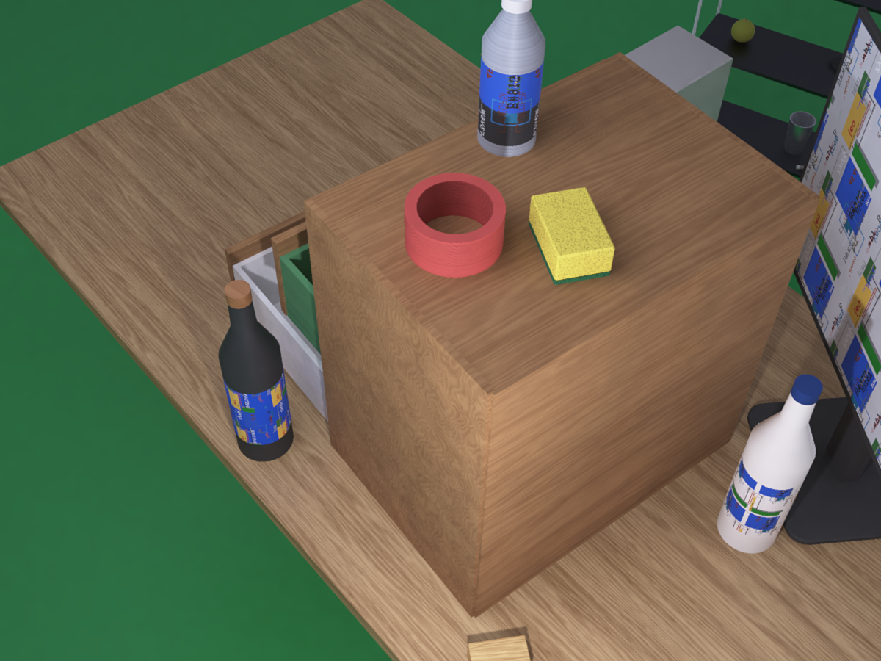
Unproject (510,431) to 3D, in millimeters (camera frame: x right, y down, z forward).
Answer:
(68, 98, 1070)

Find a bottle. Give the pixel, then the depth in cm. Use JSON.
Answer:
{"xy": [254, 380], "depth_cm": 135.1}

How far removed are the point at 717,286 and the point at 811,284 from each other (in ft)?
1.282

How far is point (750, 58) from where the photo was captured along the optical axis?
117.22 inches

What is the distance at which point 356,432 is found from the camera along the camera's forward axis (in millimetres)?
1384

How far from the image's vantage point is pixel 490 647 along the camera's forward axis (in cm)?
128.5

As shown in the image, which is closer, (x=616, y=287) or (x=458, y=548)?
(x=616, y=287)

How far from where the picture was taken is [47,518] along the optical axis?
7.751 ft

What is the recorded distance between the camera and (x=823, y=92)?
2.885 m

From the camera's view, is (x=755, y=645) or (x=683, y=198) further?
(x=755, y=645)

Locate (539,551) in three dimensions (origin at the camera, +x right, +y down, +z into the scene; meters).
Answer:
(0.120, 0.265, 1.332)

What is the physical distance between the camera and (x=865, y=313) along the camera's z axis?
1333 millimetres

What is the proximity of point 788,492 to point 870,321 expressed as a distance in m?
0.228

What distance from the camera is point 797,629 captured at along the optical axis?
4.393 ft

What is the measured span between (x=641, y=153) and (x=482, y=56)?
0.697ft

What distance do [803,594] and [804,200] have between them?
1.664ft

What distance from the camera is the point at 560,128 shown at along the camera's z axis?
4.082ft

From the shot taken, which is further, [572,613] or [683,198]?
[572,613]
